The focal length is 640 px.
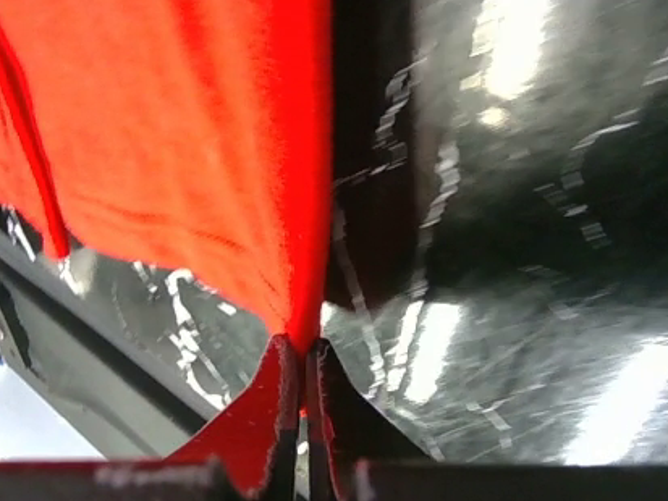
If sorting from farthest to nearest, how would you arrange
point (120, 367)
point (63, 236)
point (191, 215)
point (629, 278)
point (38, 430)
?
point (38, 430) → point (120, 367) → point (63, 236) → point (191, 215) → point (629, 278)

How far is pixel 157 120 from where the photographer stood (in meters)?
0.158

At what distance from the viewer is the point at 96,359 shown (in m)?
0.311

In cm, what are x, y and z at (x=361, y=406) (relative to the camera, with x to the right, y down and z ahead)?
(0.4, 2.5, 10.1)

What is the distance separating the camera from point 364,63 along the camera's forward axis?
4.64 inches

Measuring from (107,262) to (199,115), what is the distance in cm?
11.8

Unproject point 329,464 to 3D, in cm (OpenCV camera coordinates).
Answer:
(-0.1, 2.7, 7.8)

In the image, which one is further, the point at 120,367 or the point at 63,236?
the point at 120,367

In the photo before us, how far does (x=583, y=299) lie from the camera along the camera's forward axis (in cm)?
11.5

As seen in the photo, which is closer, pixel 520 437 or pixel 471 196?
pixel 471 196

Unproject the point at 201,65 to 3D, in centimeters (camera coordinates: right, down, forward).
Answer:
(-2.9, -4.0, 13.6)

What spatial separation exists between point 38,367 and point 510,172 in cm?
35.6

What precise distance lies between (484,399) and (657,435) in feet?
0.121

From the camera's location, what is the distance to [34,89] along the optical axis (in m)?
0.190

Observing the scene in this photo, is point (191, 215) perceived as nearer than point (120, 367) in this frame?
Yes

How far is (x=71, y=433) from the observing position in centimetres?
42.5

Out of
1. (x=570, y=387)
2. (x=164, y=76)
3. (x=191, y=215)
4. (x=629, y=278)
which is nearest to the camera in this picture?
(x=629, y=278)

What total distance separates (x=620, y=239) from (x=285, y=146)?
0.065 m

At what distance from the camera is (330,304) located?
0.536 feet

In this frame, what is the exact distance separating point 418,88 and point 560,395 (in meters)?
0.068

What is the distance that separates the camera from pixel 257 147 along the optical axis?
13.5 centimetres

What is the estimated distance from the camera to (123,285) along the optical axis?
243 millimetres

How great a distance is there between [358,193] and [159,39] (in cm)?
5.7
